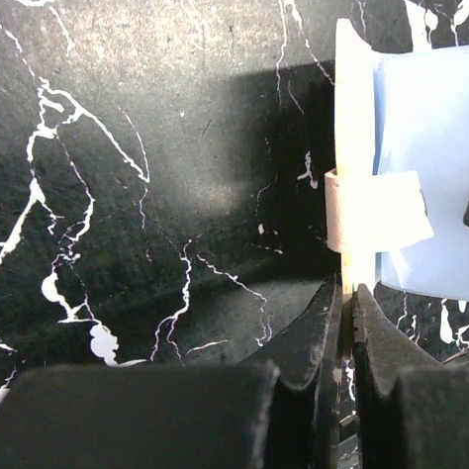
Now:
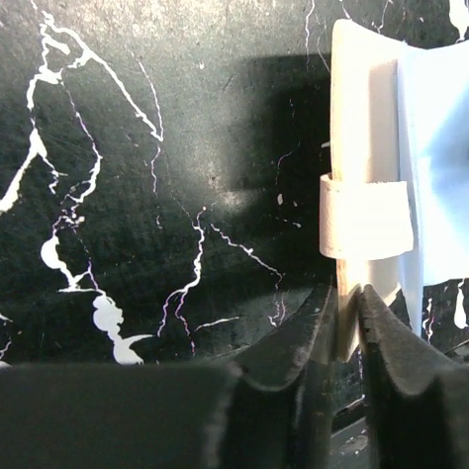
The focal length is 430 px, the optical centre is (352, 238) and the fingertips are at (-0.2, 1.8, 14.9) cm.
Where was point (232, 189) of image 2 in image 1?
[215, 222]
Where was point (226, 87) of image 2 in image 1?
[205, 131]
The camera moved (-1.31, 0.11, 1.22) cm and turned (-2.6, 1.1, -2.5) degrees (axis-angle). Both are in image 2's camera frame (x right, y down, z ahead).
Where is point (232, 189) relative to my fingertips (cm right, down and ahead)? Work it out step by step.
Same point in image 1: (215, 222)
Lens distortion: small
Corrected for the turn = (215, 222) rotated by (2.6, -1.1, 2.5) degrees = (207, 196)
Disparity in x = 207 − 232 = -25 px
Pixels from centre = 207 − 352 = -145 px
Depth = (focal length × move right − pixels from centre × move ahead) ÷ disparity = (430 × (-1.31) − (-145) × 1.22) ÷ (-25) = (-563.3 − (-176.9)) ÷ (-25) = -386.4 ÷ (-25) = 15.5 cm
Right of the camera = (x − centre x) × depth ÷ focal length = (232 − 352) × 15.5 ÷ 430 = -4.3 cm
Down from the camera = (y − centre y) × depth ÷ focal length = (189 − 238) × 15.5 ÷ 430 = -1.8 cm
Offset = (right, down, depth) − fingertips = (-4.3, -1.8, 15.5) − (-0.2, 1.8, 14.9) = (-4.1, -3.6, 0.6) cm
Between the fingers? no
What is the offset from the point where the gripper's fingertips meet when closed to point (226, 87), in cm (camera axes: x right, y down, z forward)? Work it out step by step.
Same point in image 1: (205, 131)
Lens distortion: small
Corrected for the turn = (205, 131) rotated by (2.6, -1.1, 2.5) degrees = (199, 103)
Disparity in x = 199 − 226 = -27 px
Pixels from centre = 199 − 352 = -153 px
Depth = (focal length × move right − pixels from centre × move ahead) ÷ disparity = (430 × (-1.31) − (-153) × 1.22) ÷ (-27) = (-563.3 − (-186.66)) ÷ (-27) = -376.64 ÷ (-27) = 13.9 cm
Right of the camera = (x − centre x) × depth ÷ focal length = (226 − 352) × 13.9 ÷ 430 = -4.1 cm
Down from the camera = (y − centre y) × depth ÷ focal length = (87 − 238) × 13.9 ÷ 430 = -4.9 cm
Offset = (right, down, depth) − fingertips = (-4.1, -4.9, 13.9) − (-0.2, 1.8, 14.9) = (-3.9, -6.7, -1.0) cm
Between the fingers? no
